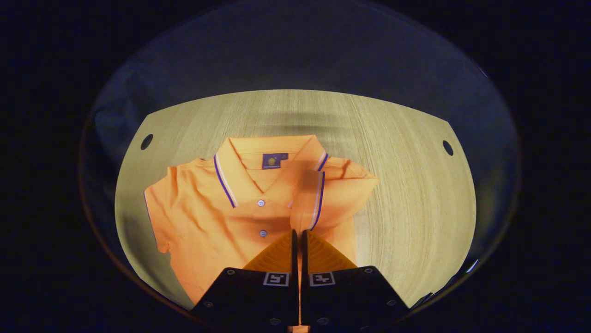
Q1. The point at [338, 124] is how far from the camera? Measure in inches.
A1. The camera is 10.2 inches from the point at [338, 124].

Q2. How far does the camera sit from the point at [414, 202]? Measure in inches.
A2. It's roughly 7.7 inches from the lens.

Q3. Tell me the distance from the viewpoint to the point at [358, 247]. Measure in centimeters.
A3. Looks like 17.0 centimeters.

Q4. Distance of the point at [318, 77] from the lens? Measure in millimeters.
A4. About 259 millimeters from the camera.

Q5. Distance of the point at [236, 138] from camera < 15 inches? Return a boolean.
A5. true

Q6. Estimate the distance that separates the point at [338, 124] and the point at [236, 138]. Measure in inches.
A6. About 7.3 inches, straight-line.

